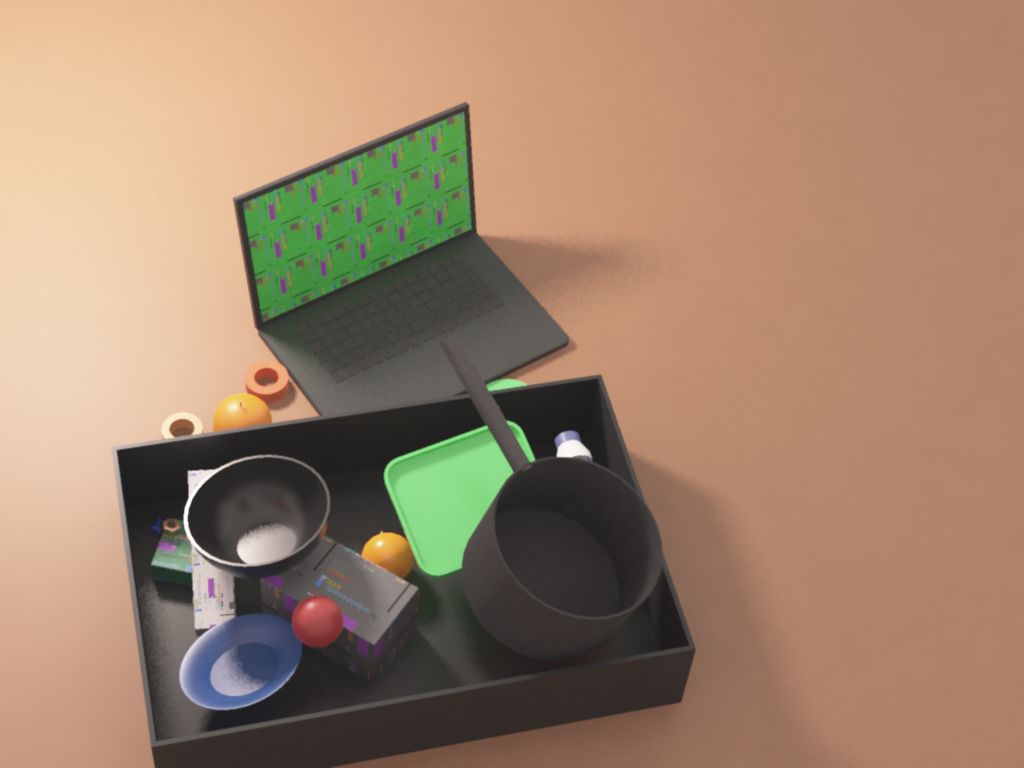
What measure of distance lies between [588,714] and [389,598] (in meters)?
0.264

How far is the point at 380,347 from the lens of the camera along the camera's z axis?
8.024 feet

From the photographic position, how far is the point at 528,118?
2.758 meters

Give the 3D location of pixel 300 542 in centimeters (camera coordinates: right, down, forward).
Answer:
(-24.4, 18.3, 214.4)

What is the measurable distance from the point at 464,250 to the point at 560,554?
1.910ft

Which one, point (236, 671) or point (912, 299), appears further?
point (912, 299)

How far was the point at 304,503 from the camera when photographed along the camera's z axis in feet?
7.097

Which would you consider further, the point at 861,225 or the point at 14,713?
the point at 861,225

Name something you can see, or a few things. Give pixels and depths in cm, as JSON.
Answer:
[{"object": "laptop", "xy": [385, 273], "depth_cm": 253.0}, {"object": "bowl", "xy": [258, 516], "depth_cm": 217.5}]

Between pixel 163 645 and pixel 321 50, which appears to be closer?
pixel 163 645

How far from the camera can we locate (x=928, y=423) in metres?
2.442

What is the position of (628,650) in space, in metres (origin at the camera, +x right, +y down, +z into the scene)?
(0.137, 0.314, 2.192)

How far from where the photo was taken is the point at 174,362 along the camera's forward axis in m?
2.424

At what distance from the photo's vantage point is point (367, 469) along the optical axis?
2332 millimetres

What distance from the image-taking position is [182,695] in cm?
211.7

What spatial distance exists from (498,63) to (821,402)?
768 millimetres

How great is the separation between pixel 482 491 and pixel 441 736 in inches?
11.60

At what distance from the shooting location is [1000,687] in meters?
2.197
